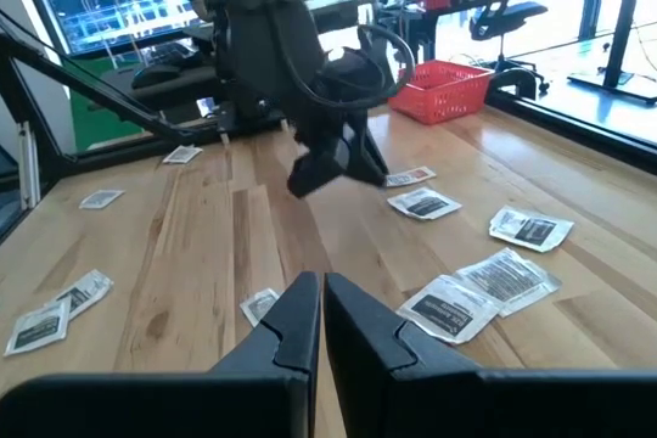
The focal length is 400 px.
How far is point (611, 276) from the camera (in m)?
0.277
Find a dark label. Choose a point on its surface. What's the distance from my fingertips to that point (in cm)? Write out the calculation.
Where the fingertips would meet: at (326, 287), depth ≈ 10.9 cm
Dark label: at (438, 310), depth ≈ 27.9 cm
Forward = object depth - fingertip depth = 27.9 - 10.9 = 17.0 cm
Right of the fingertips ≈ 9.6 cm
Down from the fingertips ≈ 4.6 cm
Distance = sqrt(forward^2 + right^2 + down^2) = sqrt(17.0^2 + 9.6^2 + 4.6^2) = 20.1 cm
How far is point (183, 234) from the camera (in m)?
0.446
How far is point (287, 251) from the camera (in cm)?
37.9
